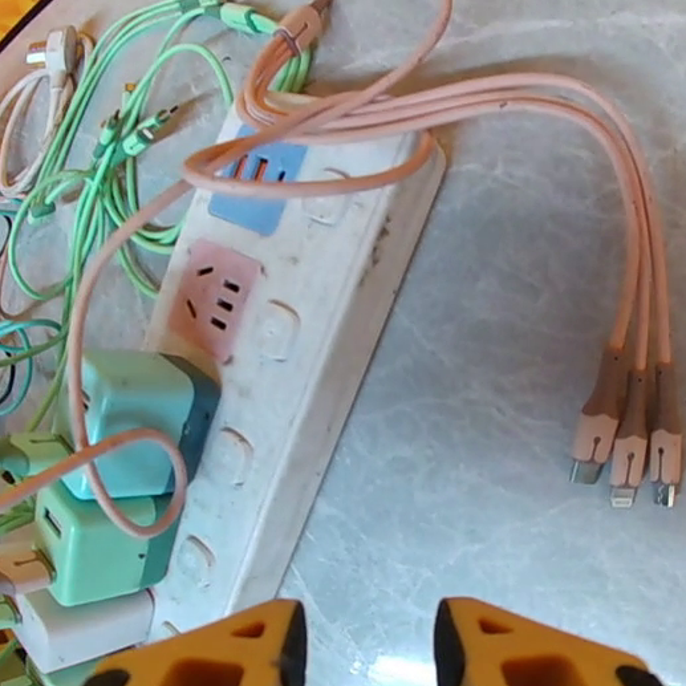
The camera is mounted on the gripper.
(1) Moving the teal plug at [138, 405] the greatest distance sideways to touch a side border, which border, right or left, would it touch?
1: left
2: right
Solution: 2
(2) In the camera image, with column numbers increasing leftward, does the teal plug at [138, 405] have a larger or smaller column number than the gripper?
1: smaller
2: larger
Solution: 2
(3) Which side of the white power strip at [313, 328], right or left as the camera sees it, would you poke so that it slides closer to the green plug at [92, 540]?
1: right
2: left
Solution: 1
